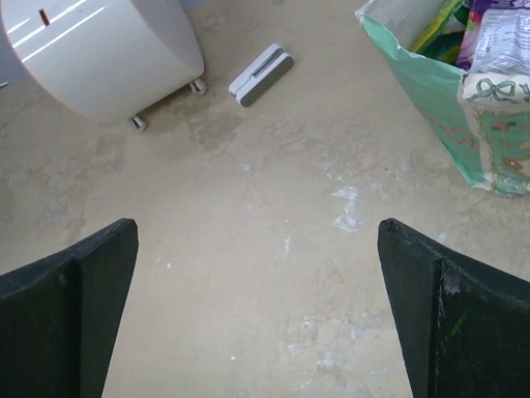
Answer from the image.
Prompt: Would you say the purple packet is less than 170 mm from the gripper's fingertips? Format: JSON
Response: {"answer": false}

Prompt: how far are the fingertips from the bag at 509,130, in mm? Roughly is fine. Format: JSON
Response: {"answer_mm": 258}

